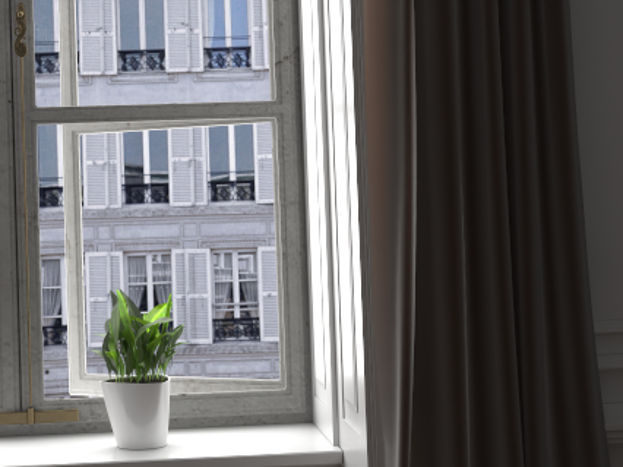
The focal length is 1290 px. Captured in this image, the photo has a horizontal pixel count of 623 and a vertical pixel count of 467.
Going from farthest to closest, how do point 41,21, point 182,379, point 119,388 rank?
point 41,21 → point 182,379 → point 119,388

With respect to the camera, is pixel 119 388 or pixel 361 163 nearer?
pixel 361 163

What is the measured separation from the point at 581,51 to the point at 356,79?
0.47 meters

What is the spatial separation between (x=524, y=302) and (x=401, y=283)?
24cm

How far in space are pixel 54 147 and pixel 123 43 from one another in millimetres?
591

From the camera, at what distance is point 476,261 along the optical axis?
101 inches

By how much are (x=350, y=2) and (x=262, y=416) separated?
1.16 m

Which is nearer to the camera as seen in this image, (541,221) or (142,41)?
(541,221)

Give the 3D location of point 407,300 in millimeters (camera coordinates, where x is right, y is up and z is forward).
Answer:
(179, -125, 2472)

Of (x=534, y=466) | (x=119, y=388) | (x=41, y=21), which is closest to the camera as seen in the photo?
(x=534, y=466)

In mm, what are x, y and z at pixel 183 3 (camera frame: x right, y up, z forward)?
(-608, 1092, 6072)

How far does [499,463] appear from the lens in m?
2.52

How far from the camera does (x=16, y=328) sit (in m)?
3.18

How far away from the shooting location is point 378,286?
8.29ft

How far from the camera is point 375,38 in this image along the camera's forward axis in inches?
99.0

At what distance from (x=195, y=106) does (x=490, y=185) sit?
1.00m

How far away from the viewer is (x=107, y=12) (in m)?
6.04

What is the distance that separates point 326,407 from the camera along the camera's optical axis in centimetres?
307

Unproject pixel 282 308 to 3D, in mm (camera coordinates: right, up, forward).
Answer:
(-73, -187, 3281)

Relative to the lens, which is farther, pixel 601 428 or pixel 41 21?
pixel 41 21

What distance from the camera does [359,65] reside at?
2.61 metres

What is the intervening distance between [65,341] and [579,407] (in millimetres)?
3880

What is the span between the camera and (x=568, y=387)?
257cm
